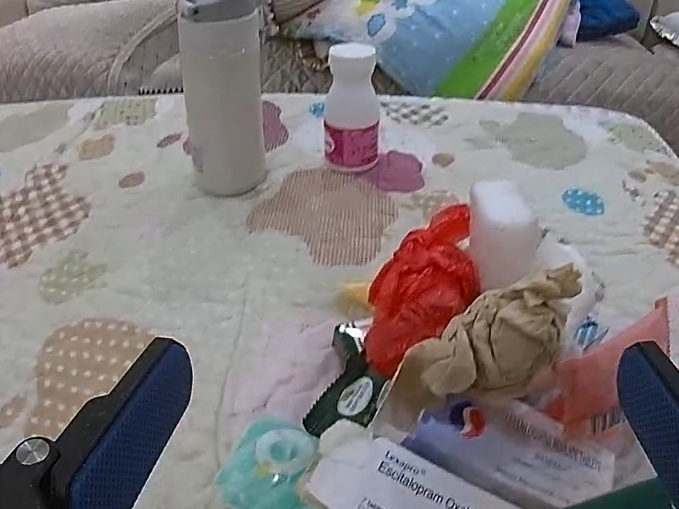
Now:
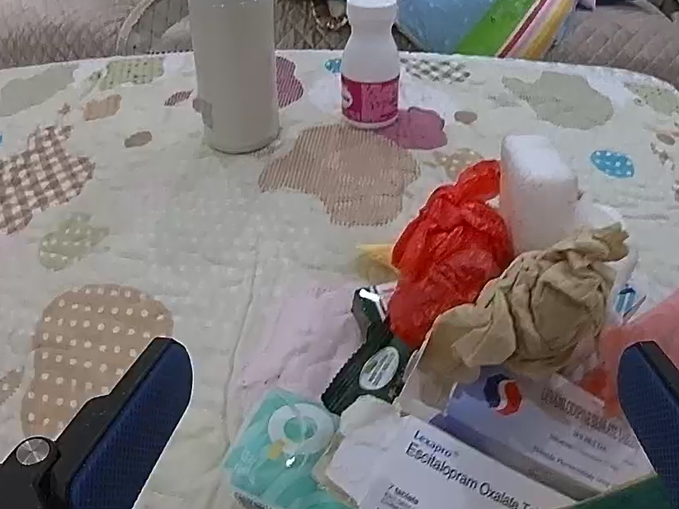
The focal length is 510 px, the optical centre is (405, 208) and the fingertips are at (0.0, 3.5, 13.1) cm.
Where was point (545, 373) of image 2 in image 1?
[505, 400]
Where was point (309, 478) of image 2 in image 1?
[293, 494]
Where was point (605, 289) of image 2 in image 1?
[558, 324]
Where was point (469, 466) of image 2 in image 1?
[436, 483]
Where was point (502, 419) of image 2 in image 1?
[466, 442]
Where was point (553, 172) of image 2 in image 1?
[515, 216]
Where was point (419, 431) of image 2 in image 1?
[390, 451]
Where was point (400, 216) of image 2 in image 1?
[378, 256]
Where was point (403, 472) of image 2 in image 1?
[375, 487]
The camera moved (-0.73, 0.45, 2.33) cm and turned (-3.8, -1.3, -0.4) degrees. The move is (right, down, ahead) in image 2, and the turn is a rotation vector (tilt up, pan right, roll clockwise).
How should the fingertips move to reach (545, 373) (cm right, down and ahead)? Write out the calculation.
Match in image 1: (505, 400)
Lens distortion: significant, but it mostly cancels in the depth
With the camera's turn undone = (505, 400) rotated by (3.8, 1.3, 0.4) degrees = (513, 364)
Disparity in x = 513 - 545 = -32 px
Pixels from centre = 513 - 405 = 108 px
Depth = (focal length * move right - pixels from centre * move ahead) / disparity = (510 * (-0.73) - 108 * 2.33) / (-32) = (-372.3 - 251.64) / (-32) = -623.94 / (-32) = 19.5 cm
Right of the camera ≈ 5.7 cm
Down from the camera ≈ 6.7 cm
From the fingertips = (right, down, depth) - fingertips = (5.7, 6.7, 19.5) - (0.0, 3.5, 13.1) = (5.7, 3.2, 6.4) cm
Would the fingertips close on that exact spot? no
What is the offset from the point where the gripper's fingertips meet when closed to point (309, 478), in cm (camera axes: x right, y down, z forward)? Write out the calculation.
Match in image 1: (293, 494)
Lens distortion: too large to triangulate
Depth ≈ 18.1 cm
Right of the camera ≈ -3.8 cm
Down from the camera ≈ 10.8 cm
From the fingertips = (right, down, depth) - fingertips = (-3.8, 10.8, 18.1) - (0.0, 3.5, 13.1) = (-3.8, 7.3, 5.0) cm
Would the fingertips close on that exact spot? no
